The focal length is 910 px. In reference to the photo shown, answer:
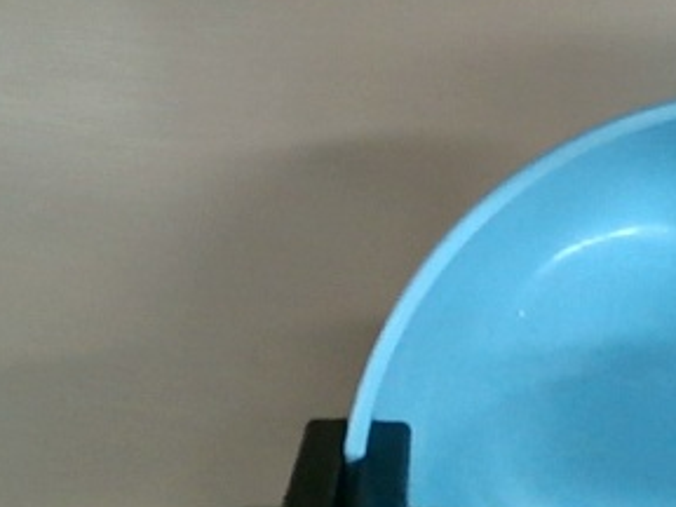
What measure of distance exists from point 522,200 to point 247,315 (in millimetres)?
103

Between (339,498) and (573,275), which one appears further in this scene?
(573,275)

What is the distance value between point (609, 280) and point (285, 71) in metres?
0.105

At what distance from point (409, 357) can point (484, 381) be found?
0.76 inches

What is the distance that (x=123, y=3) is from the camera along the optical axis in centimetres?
23.9

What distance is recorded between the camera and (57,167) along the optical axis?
24.7cm

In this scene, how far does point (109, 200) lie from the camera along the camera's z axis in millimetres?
248

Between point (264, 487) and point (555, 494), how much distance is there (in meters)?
0.097

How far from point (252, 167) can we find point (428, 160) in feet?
0.155

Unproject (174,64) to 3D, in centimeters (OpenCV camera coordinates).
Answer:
(-4.3, -5.0, 24.2)

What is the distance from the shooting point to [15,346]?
0.841ft

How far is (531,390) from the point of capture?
0.189 m

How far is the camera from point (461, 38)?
238 millimetres

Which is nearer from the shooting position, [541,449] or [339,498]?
[339,498]

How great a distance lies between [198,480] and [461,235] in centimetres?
14.4

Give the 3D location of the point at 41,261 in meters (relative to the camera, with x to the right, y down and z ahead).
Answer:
(-0.079, 0.002, 0.252)

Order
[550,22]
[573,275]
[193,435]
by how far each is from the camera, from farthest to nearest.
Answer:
[193,435], [550,22], [573,275]

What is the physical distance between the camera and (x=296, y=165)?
0.805 feet

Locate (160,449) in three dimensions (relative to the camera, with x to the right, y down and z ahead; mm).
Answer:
(-48, 53, 260)

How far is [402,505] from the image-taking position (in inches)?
5.37

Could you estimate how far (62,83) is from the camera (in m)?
0.243

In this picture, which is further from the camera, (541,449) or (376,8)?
(376,8)

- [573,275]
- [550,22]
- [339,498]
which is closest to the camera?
[339,498]
